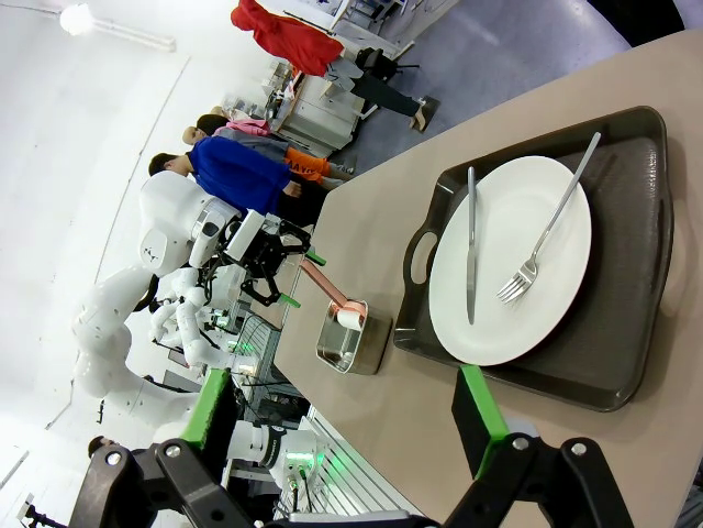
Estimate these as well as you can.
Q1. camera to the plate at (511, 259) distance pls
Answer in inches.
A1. 17.4 inches

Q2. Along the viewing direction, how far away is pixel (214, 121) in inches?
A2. 122.3 inches

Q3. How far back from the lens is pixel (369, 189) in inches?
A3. 38.2 inches

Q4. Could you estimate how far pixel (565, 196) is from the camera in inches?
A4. 14.4 inches

